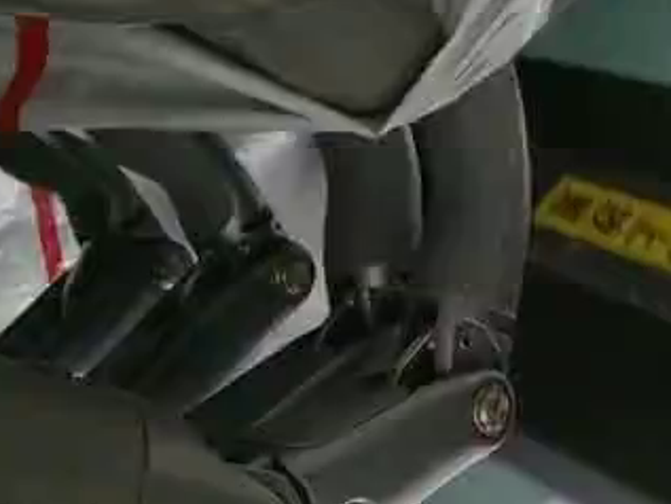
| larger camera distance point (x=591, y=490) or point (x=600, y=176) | point (x=600, y=176) |
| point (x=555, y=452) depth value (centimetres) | 25.8 |
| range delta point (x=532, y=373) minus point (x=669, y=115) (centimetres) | -4.5 |
